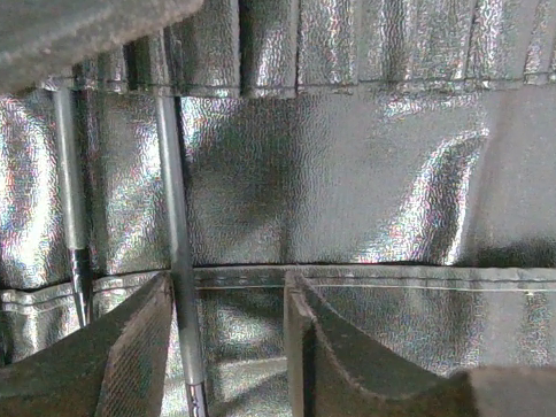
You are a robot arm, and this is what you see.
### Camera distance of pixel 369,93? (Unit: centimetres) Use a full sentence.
The z-distance from the camera to pixel 369,93 is 13.6 cm.

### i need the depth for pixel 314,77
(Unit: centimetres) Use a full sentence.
The camera is separated from pixel 314,77 by 13.1 cm.

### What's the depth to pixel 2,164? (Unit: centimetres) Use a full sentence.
The z-distance from the camera to pixel 2,164 is 13.4 cm.

